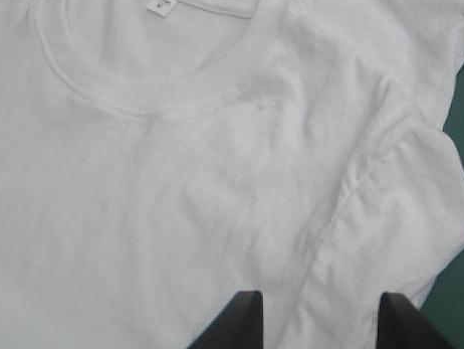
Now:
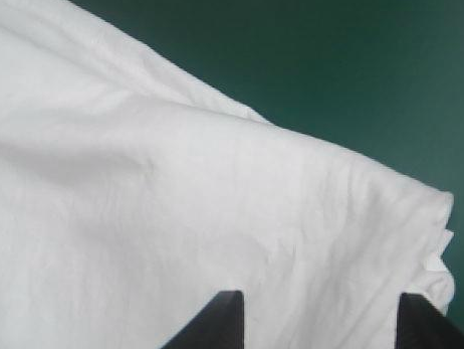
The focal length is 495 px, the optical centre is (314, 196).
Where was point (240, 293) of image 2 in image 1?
on the gripper
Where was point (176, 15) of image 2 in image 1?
out of view
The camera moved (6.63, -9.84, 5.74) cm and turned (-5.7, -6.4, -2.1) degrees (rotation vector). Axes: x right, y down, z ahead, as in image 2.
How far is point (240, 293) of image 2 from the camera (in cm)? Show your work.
Match in image 1: it moves with the camera, so can't triangulate
Estimated depth ≈ 11.9 cm
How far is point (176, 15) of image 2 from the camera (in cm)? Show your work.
Match in image 1: out of view, so can't triangulate
Estimated depth ≈ 25.7 cm
